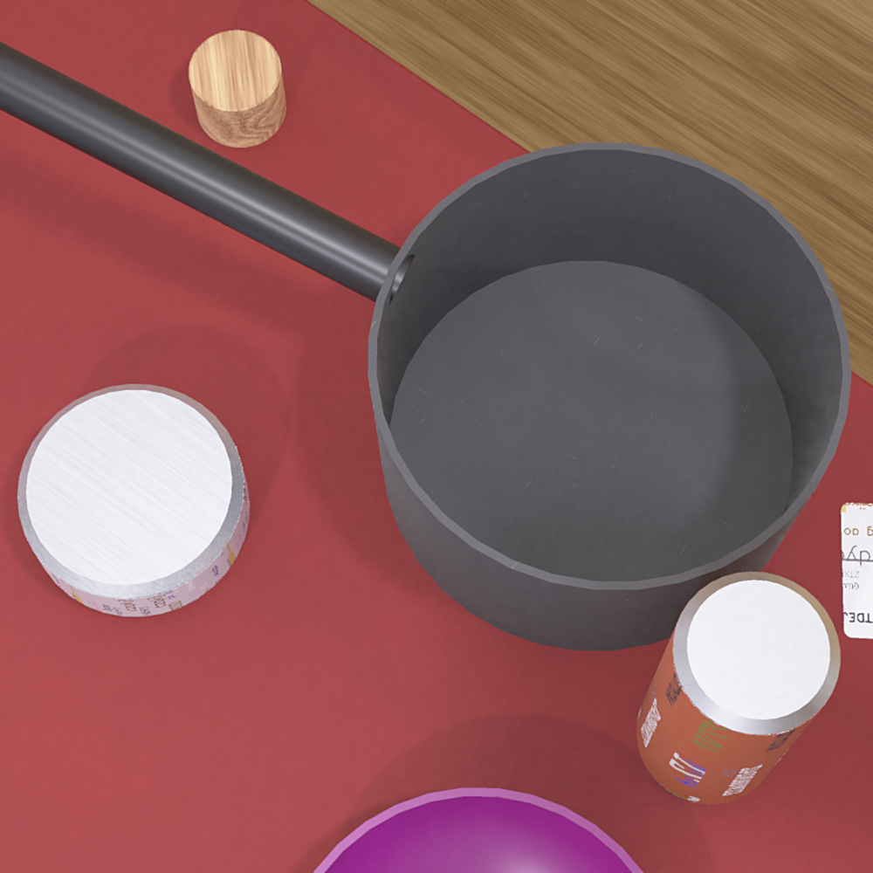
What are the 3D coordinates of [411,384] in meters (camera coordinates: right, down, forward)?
(-0.010, -0.021, 0.819)

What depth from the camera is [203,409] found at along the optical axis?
78.5cm

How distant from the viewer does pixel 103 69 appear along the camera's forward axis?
34.32 inches

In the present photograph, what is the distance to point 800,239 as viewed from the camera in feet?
2.428

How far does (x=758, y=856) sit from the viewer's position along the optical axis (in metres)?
0.760

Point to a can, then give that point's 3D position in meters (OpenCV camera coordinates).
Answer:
[736,686], at (0.094, 0.078, 0.645)

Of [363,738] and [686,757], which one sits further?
[363,738]

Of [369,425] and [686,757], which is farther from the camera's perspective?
[369,425]

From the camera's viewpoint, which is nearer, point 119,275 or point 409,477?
point 409,477

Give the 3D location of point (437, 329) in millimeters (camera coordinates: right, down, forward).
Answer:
(1, -43, 827)

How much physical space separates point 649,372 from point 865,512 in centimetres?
10.0

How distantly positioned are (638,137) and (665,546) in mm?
450

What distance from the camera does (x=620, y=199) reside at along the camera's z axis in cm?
78.7

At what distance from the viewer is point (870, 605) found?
0.791 meters

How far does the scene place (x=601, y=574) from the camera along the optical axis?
0.792 metres

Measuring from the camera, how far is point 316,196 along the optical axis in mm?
851

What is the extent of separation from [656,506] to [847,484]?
0.077 meters

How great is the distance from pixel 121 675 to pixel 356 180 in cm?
22.7
